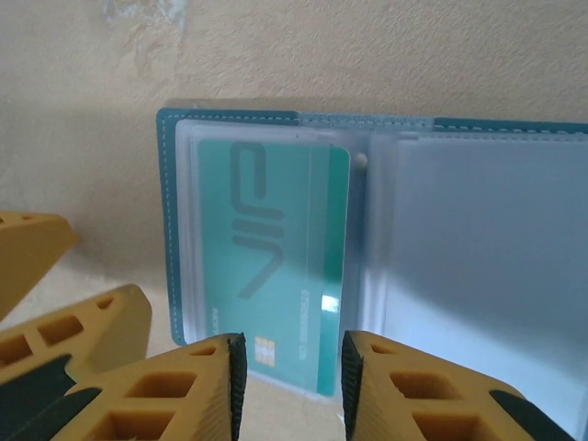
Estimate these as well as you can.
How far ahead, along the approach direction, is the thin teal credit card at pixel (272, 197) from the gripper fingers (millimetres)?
~39 millimetres
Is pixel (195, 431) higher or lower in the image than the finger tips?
lower
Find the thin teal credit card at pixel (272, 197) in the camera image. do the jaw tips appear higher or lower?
lower
